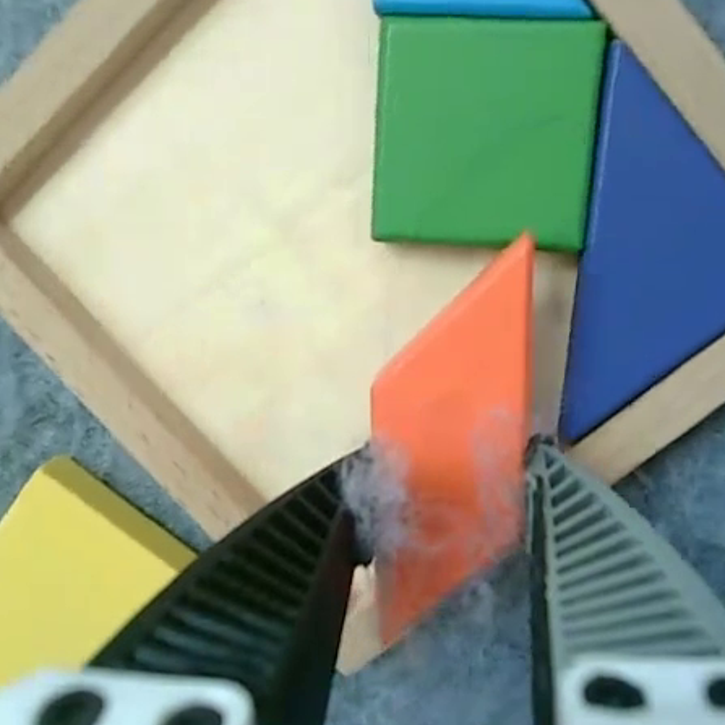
What width must the gripper clear to close on the green square (millimeters)? Leave out the unit.
Answer: 33
